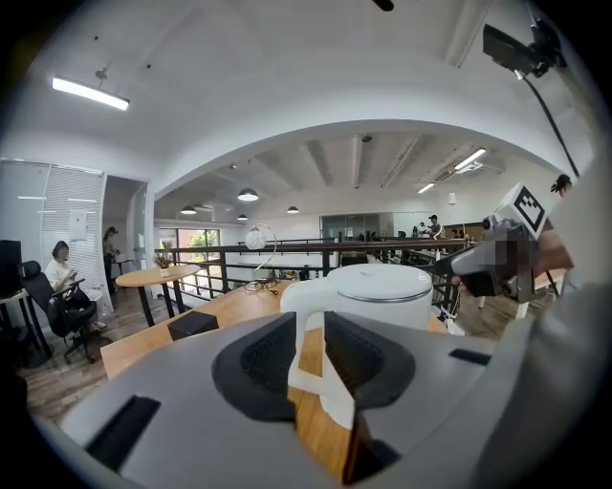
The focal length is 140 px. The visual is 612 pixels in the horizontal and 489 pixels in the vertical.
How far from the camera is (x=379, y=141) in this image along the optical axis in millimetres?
3203

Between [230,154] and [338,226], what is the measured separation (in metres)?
6.018

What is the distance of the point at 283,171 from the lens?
16.310ft

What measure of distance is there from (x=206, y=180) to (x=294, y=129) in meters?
4.893

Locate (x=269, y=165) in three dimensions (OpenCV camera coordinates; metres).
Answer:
(-1.259, -2.589, 4.339)

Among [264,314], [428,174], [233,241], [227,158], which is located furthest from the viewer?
[233,241]

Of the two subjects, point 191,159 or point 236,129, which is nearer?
point 236,129

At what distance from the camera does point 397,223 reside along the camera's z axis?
20.333ft

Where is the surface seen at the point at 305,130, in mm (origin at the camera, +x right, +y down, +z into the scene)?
(-19, -1155, 1242)

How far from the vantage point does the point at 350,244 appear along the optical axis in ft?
4.046

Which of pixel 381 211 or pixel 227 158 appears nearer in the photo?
pixel 227 158

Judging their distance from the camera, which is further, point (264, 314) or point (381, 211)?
point (381, 211)

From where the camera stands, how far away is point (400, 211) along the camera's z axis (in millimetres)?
6014

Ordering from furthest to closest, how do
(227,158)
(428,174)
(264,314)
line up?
(428,174), (227,158), (264,314)

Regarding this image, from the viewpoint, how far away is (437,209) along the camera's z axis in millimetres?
5451

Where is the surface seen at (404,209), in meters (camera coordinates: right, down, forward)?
(4.537, -1.613, 5.950)

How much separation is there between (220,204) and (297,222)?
3.754 metres

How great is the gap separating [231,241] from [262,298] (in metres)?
8.666

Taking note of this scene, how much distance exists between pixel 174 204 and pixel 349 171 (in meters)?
6.970

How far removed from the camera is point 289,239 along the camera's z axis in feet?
24.919

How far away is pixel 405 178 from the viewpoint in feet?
16.528

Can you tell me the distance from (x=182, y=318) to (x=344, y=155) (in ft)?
17.230

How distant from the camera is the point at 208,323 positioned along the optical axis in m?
0.344
